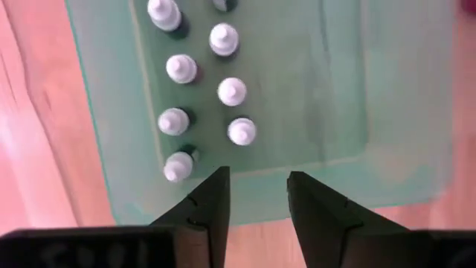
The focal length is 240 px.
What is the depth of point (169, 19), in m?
0.14
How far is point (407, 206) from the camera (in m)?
0.20
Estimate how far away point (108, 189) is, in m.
0.20
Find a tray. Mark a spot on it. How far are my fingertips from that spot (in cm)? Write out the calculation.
Where the fingertips would meet: pixel (262, 178), depth ≈ 11.0 cm
Tray: pixel (387, 88), depth ≈ 18.6 cm
Forward = object depth − fingertip depth = 18.6 − 11.0 = 7.6 cm
Right of the fingertips ≈ 10.4 cm
Down from the fingertips ≈ -5.6 cm
Distance = √(forward² + right² + down²) = √(7.6² + 10.4² + (-5.6)²) = 14.0 cm
